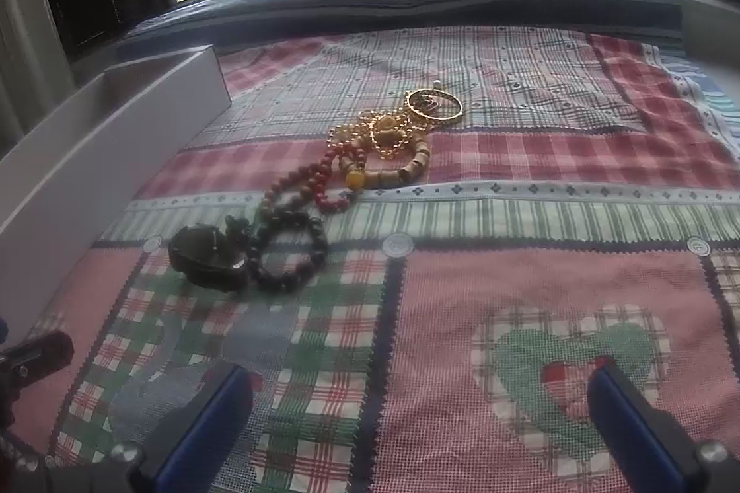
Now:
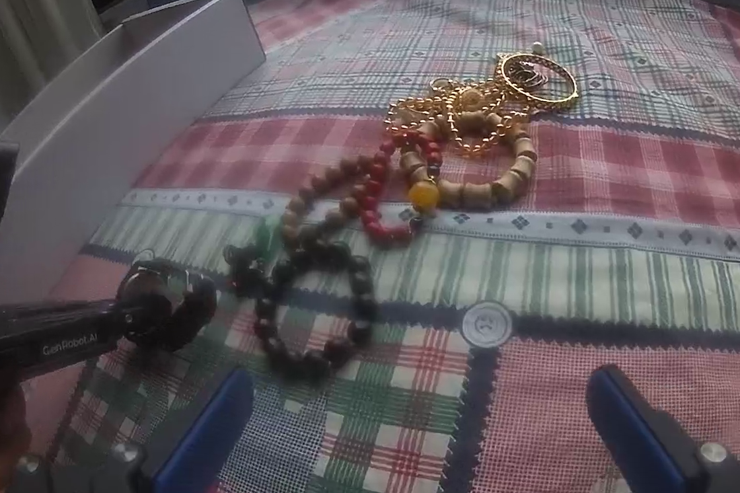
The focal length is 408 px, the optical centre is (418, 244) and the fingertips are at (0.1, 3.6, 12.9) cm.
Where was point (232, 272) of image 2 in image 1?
[228, 237]
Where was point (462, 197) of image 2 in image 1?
[380, 179]
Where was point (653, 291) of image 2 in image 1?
[508, 220]
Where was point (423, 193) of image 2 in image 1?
[353, 177]
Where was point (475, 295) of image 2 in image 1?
[389, 231]
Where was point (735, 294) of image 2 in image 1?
[574, 219]
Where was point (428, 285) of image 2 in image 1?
[360, 229]
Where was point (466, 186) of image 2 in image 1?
[382, 172]
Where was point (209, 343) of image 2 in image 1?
[213, 282]
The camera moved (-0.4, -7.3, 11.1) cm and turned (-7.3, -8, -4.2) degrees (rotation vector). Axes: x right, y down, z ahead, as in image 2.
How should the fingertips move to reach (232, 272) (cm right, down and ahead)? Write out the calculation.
Same point in image 1: (228, 237)
Lens distortion: significant, but it mostly cancels in the depth
With the camera's turn undone = (228, 237) rotated by (7.3, 8, 4.2) degrees = (295, 175)
Shift in y = 175 - 272 = -97 px
Pixels from centre = 175 - 244 = -69 px
Depth = (focal length * move down - pixels from centre * move ahead) / shift = (408 * (-7.3) - (-69) * 11.1) / (-97) = (-2978.4 - (-765.9)) / (-97) = -2212.5 / (-97) = 22.8 cm
Right of the camera: about -11.2 cm
Down from the camera: about 1.7 cm
Offset = (right, down, depth) - fingertips = (-11.2, 1.7, 22.8) - (0.1, 3.6, 12.9) = (-11.3, -1.9, 9.9) cm
Between the fingers? no
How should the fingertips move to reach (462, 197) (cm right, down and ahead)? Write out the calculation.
Same point in image 1: (380, 179)
Lens distortion: small
With the camera's turn undone = (380, 179) rotated by (7.3, 8, 4.2) degrees = (444, 124)
Shift in y = 124 - 197 = -73 px
Pixels from centre = 124 - 244 = -120 px
Depth = (focal length * move down - pixels from centre * move ahead) / shift = (408 * (-7.3) - (-120) * 11.1) / (-73) = (-2978.4 - (-1332)) / (-73) = -1646.4 / (-73) = 22.6 cm
Right of the camera = (x - centre x) * depth / focal length = (462 - 418) * 22.6 / 408 = 2.4 cm
Down from the camera = (y - centre y) * depth / focal length = (197 - 244) * 22.6 / 408 = -2.6 cm
Offset = (right, down, depth) - fingertips = (2.4, -2.6, 22.6) - (0.1, 3.6, 12.9) = (2.3, -6.2, 9.7) cm
Between the fingers? no
